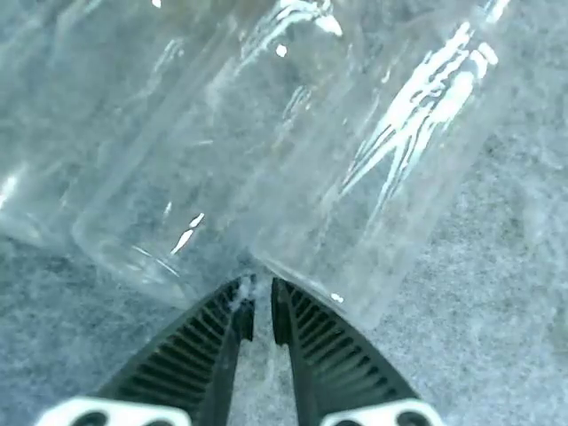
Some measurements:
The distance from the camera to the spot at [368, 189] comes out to 13.8 centimeters.
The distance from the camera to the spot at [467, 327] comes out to 13.8 centimeters.
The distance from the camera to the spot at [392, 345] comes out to 13.4 centimeters.
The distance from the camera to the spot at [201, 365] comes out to 8.8 centimeters.
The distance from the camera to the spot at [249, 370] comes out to 12.7 centimeters.
